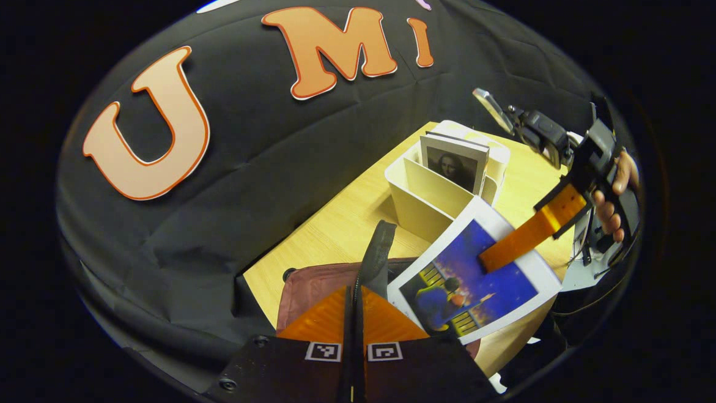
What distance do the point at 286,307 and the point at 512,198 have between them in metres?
0.70

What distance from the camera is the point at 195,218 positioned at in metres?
0.33

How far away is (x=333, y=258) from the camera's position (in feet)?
1.69

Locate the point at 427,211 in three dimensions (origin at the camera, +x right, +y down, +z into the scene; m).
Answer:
(0.145, 0.022, 0.388)

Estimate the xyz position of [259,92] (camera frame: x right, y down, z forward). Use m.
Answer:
(-0.178, -0.236, 0.277)

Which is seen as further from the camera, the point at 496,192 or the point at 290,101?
the point at 496,192

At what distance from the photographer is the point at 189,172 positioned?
0.27 m

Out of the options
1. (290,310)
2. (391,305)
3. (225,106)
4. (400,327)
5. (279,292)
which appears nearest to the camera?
(400,327)

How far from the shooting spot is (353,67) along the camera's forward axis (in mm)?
371

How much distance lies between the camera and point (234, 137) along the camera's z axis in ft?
0.99

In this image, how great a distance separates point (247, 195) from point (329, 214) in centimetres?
28.4

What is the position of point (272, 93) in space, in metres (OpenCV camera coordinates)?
(-0.160, -0.239, 0.297)

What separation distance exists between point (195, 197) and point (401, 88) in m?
0.69

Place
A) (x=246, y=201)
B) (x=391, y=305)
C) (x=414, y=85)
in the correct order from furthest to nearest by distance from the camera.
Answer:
1. (x=414, y=85)
2. (x=246, y=201)
3. (x=391, y=305)

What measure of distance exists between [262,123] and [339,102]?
20.1 centimetres

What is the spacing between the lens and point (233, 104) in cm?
25.8

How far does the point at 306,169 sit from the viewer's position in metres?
0.49

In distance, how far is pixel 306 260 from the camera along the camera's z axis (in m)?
0.53

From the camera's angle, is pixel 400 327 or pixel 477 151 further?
pixel 477 151

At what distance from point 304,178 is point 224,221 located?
9.58 inches

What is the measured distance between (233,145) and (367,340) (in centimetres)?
39.9

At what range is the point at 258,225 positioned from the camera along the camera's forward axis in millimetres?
475

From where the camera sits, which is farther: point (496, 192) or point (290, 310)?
point (496, 192)
